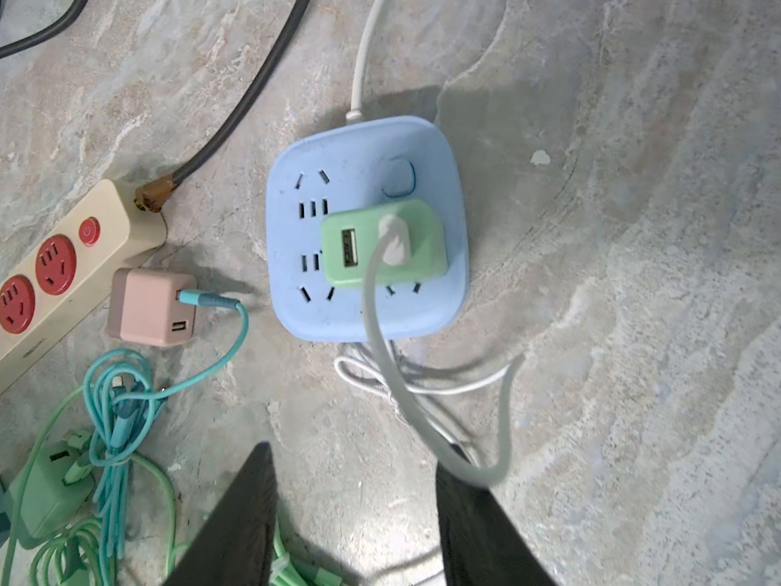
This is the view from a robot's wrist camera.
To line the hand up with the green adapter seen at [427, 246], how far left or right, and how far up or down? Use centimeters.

Correction is 2.9 centimetres to the right and 1.9 centimetres up.

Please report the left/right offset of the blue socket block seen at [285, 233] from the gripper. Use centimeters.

Just about 3.3 centimetres to the left.

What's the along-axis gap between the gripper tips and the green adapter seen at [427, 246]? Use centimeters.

About 7.0 centimetres.

